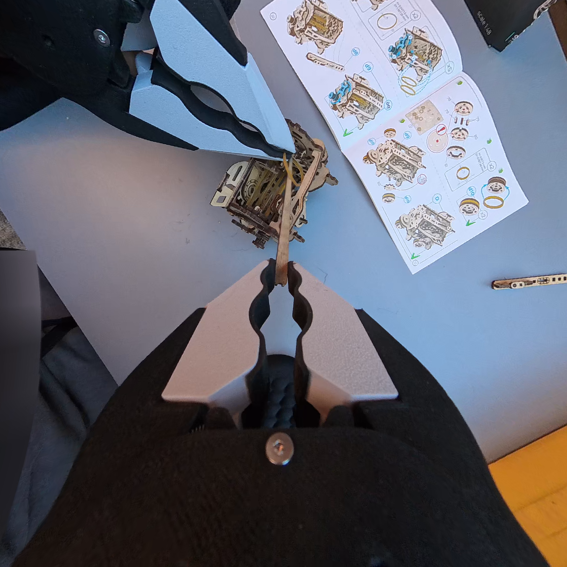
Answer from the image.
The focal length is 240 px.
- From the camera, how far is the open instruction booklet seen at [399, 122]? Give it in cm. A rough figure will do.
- The camera is 24 centimeters from the open instruction booklet seen at [399, 122].
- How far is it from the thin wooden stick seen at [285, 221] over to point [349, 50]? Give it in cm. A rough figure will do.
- Estimated: 21 centimeters.
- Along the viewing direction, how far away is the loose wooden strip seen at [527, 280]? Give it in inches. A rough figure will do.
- Around 10 inches.
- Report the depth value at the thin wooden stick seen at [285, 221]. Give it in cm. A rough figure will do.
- About 16 centimeters.
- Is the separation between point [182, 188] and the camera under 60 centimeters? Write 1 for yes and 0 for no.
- 1
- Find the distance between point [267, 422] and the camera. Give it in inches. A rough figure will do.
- Depth: 10 inches.
